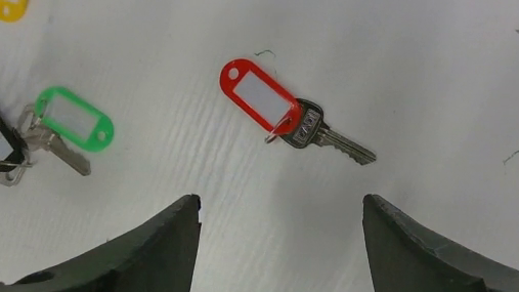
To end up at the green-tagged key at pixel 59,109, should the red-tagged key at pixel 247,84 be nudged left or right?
Left.

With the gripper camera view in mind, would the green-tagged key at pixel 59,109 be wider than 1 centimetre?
Yes.

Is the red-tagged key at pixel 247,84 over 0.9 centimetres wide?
Yes.

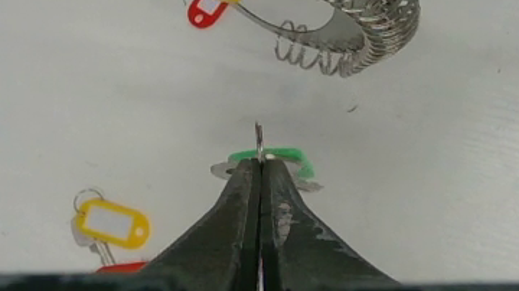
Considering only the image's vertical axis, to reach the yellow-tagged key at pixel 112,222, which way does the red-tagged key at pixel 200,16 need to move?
Down.

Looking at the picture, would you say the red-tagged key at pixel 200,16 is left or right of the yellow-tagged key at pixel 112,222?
Right.

